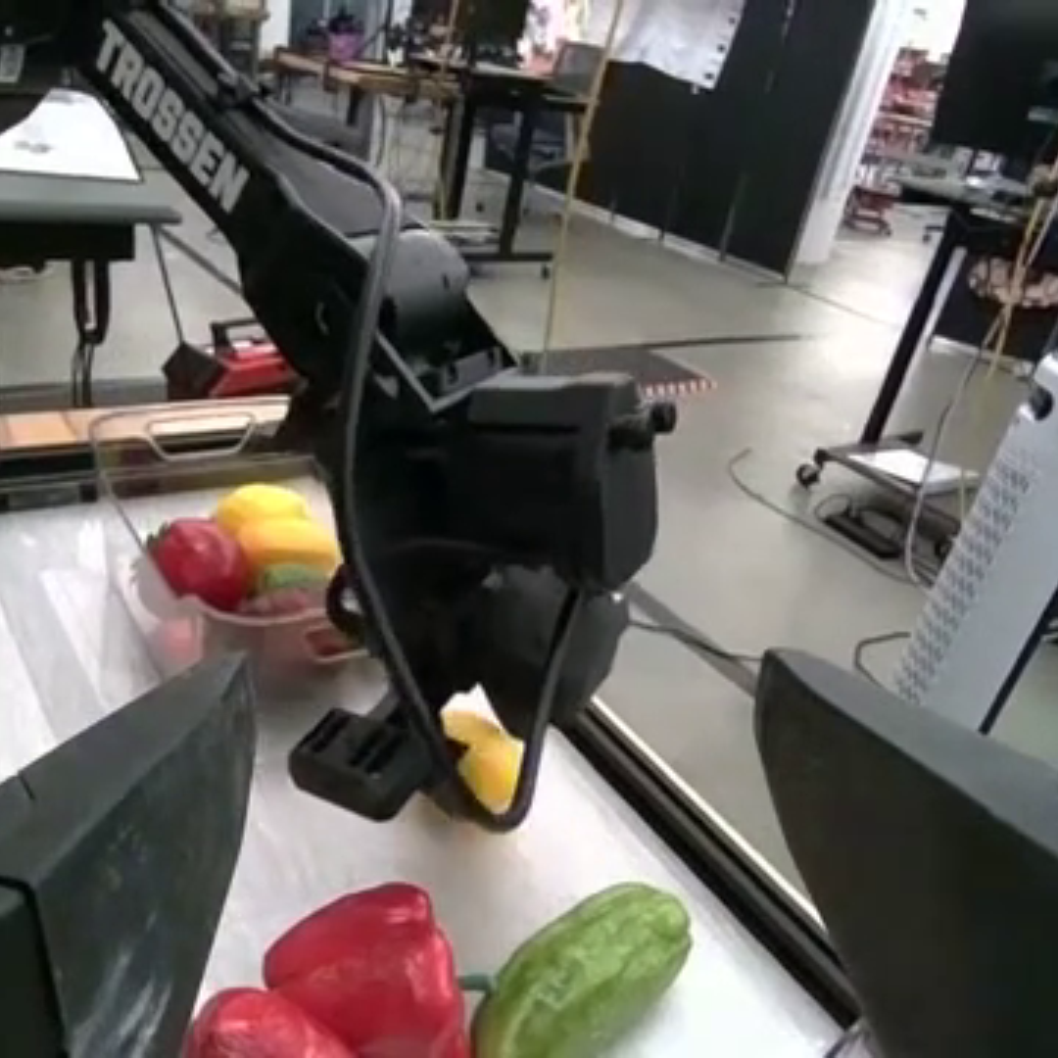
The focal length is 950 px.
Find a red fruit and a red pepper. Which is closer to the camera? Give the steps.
Red fruit: pixel (201, 559), depth ≈ 59.1 cm
Red pepper: pixel (362, 968), depth ≈ 36.4 cm
Depths: 36.4 < 59.1
Closer to the camera: red pepper
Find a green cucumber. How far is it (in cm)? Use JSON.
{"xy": [592, 971], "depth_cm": 39.2}
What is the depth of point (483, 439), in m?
0.356
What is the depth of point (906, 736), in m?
0.081
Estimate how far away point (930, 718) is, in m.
0.085
